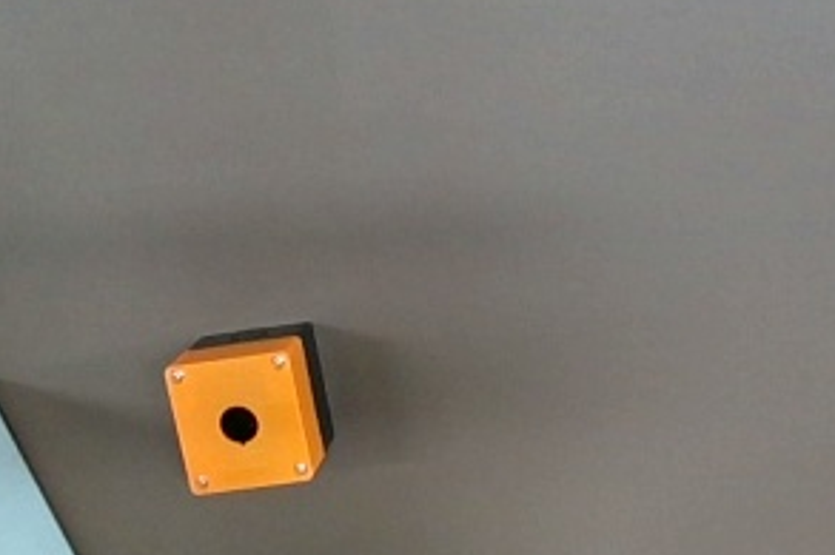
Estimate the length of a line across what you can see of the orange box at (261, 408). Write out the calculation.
Actual span: about 8.6 cm
Opposite edges: (175, 423), (327, 397)
Apparent span = sqrt((327 - 175)^2 + (423 - 397)^2) = 154 px
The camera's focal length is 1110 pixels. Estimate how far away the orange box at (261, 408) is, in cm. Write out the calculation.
Distance from the camera = focal length * actual span / apparent span = 1110 * 8.6 / 154 = 62.0 cm
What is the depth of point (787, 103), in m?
0.635
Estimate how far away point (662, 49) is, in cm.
63.0
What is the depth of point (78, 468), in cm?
69.2
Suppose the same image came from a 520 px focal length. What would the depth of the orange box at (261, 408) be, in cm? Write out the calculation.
Distance from the camera = focal length * actual span / apparent span = 520 * 8.6 / 154 = 29.0 cm
